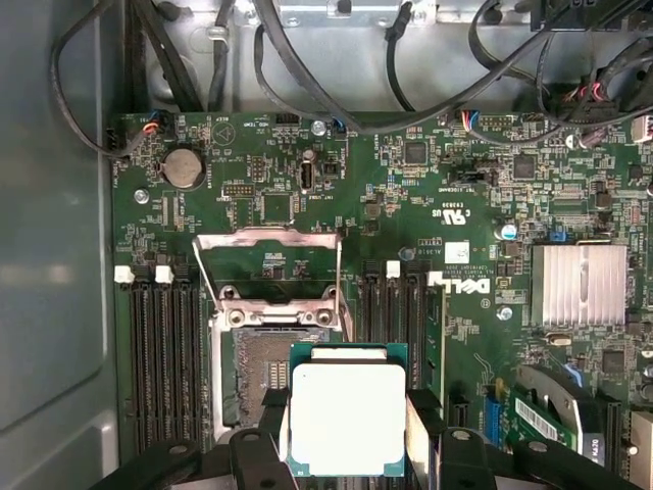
Q1. Please estimate how far the silver finned heatsink @ <579, 280> lies from the green board @ <386, 191>. Measure in cm. A rough figure will do. Leave out the unit.
A1. 11

Q2. Judging by the image, how wide do you think the silver finned heatsink @ <579, 280> is, in cm? A rough figure will do. Leave out the unit.
A2. 5

Q3. Please tell me the depth of the silver finned heatsink @ <579, 280> as seen from the camera. Measure in cm. A rough figure will do. Leave out the unit.
A3. 21

